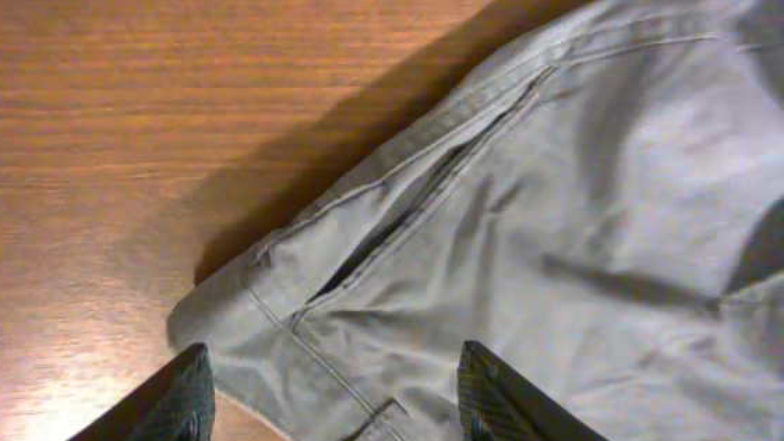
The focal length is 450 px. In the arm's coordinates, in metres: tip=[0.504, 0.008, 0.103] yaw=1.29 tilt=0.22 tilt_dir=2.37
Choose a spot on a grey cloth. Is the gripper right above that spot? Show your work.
Grey cloth: pixel (540, 230)
Going straight down, the gripper lands at: (311, 225)
Offset right in the image ≈ 0.111 m
Offset up in the image ≈ -0.010 m
Image right, in the arm's axes = (cos(yaw), sin(yaw)) = (cos(1.29), sin(1.29)) = (0.277, 0.961)
Image up, in the arm's axes = (-sin(yaw), cos(yaw)) = (-0.961, 0.277)
Move = offset right × image right + offset up × image up = 0.111 × (0.277, 0.961) + (-0.010) × (-0.961, 0.277) = (0.040, 0.104) m
New position = tip + move = (0.504, 0.008) + (0.040, 0.104) = (0.544, 0.112) m
Distance to move = √(0.040² + 0.104²) = 0.111 m
Lined up (within 0.02 m)? 0.111 ≥ 0.02, so no
